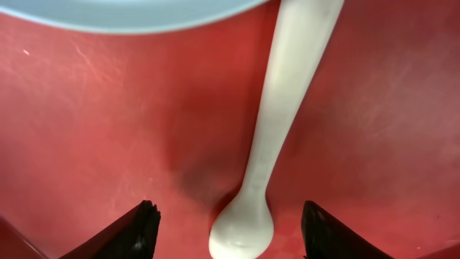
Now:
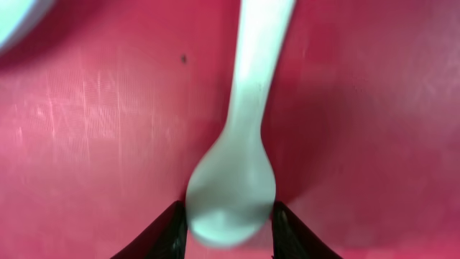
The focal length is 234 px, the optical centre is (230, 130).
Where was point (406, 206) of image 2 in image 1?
[391, 193]
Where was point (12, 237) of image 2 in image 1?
[68, 161]
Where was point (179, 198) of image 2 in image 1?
on the gripper
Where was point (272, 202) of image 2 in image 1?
on the gripper
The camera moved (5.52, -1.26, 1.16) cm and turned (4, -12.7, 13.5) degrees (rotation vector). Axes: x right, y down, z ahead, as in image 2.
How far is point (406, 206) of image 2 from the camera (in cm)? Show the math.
Match in image 1: (391, 193)
Lens distortion: small
Corrected for the turn = (391, 193) rotated by (-4, 12.7, -13.5) degrees = (503, 171)
Disparity in x = 503 - 406 = 97 px
Pixels from centre = 503 - 230 = 273 px
Depth = (focal length * move right - pixels from centre * move ahead) / disparity = (234 * 5.52 - 273 * 1.16) / 97 = (1291.68 - 316.68) / 97 = 975 / 97 = 10.1 cm
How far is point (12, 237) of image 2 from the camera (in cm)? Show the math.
Match in image 1: (68, 161)
Lens distortion: small
Corrected for the turn = (68, 161) rotated by (-4, 12.7, -13.5) degrees = (145, 201)
Disparity in x = 145 - 12 = 133 px
Pixels from centre = 145 - 230 = -85 px
Depth = (focal length * move right - pixels from centre * move ahead) / disparity = (234 * 5.52 - (-85) * 1.16) / 133 = (1291.68 - (-98.6)) / 133 = 1390.28 / 133 = 10.5 cm
